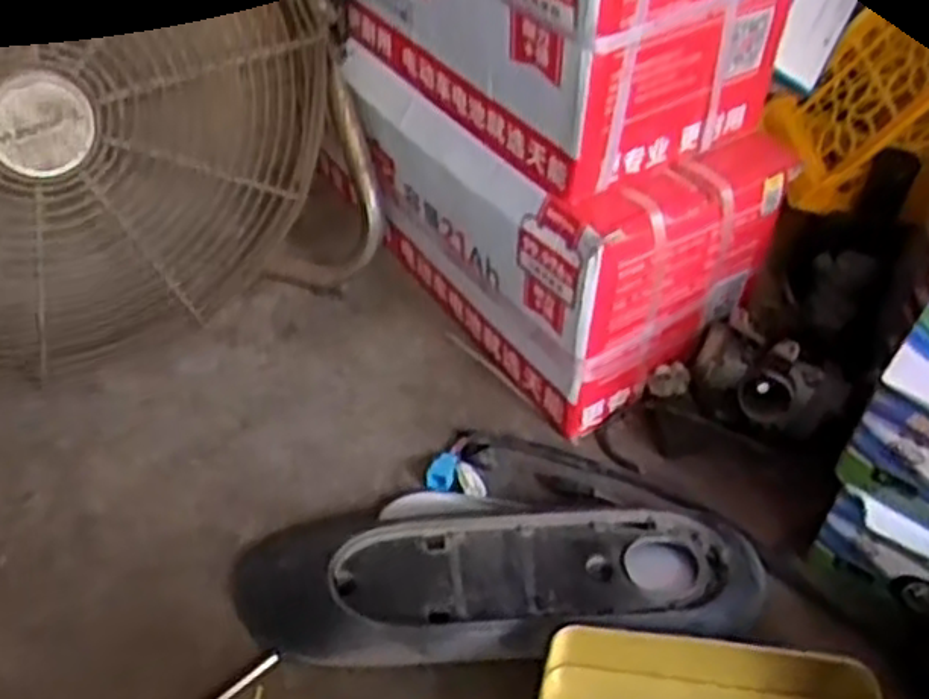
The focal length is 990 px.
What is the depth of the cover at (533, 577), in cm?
71.0
